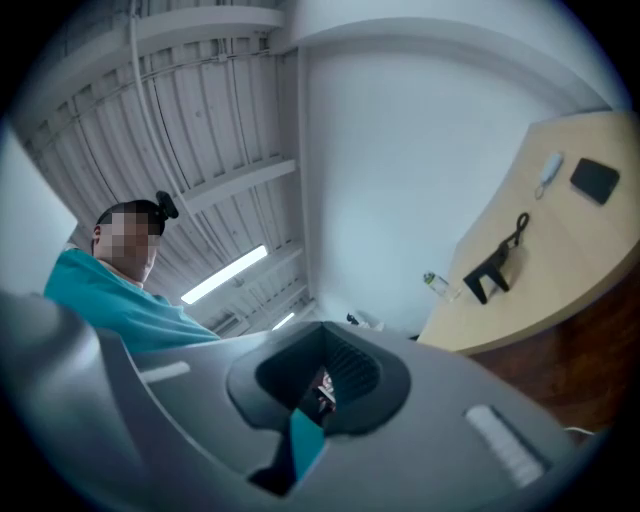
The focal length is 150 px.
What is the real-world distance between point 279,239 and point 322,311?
3.164m

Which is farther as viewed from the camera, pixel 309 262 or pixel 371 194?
pixel 309 262

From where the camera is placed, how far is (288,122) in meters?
1.316

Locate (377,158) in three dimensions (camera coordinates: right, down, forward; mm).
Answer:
(458, -757, 1075)

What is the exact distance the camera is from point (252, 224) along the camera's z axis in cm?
206.3

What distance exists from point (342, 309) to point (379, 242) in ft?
7.903

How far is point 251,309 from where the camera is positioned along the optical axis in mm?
3276

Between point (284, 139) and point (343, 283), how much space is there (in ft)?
7.856

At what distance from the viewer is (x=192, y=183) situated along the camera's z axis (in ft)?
3.901

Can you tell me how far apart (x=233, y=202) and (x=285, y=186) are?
778mm

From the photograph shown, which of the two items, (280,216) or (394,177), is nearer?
(394,177)

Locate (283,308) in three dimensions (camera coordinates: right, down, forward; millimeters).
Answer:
(-1088, 1652, 4133)

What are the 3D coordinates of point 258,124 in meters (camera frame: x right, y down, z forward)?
(-0.674, -1.367, 1.271)

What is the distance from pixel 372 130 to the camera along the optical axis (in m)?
0.956

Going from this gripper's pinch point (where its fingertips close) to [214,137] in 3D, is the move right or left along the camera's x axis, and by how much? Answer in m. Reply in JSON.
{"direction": "left", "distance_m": 1.029}

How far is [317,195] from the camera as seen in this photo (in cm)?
186.7

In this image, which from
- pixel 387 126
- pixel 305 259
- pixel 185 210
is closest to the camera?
pixel 387 126

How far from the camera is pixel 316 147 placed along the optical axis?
143.3 centimetres

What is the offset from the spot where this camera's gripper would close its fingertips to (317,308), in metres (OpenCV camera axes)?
(-0.114, 1.812, 4.629)

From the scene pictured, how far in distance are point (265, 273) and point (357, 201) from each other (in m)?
1.889

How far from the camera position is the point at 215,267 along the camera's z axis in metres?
1.961

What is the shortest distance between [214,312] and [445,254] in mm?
2961

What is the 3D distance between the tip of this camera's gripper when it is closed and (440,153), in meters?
1.208

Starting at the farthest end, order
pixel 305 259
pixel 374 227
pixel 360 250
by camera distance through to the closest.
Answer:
pixel 305 259
pixel 360 250
pixel 374 227

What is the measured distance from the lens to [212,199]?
126.0 centimetres

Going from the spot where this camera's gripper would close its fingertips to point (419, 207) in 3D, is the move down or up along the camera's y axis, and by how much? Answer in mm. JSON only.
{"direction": "up", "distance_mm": 403}

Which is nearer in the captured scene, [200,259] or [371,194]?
[371,194]
